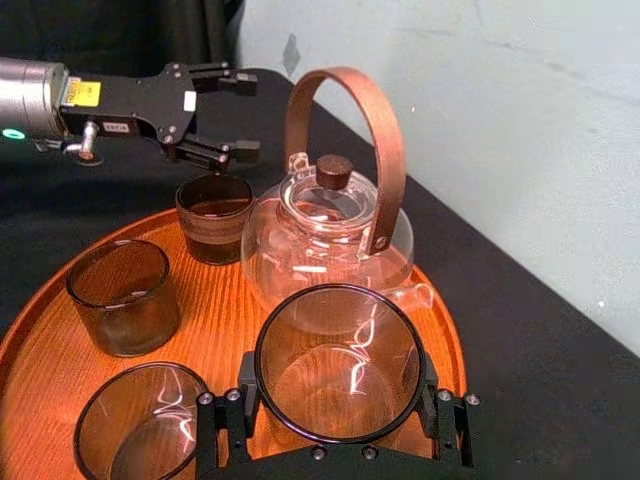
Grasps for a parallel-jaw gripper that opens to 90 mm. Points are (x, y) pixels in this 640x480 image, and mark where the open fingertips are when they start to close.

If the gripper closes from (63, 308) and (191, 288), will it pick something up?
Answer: Yes

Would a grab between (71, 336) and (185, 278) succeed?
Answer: Yes

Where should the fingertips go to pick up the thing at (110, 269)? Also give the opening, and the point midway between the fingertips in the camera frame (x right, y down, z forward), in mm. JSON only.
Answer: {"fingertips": [[62, 321], [188, 279]], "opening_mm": 88, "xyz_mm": [-143, 39, 290]}

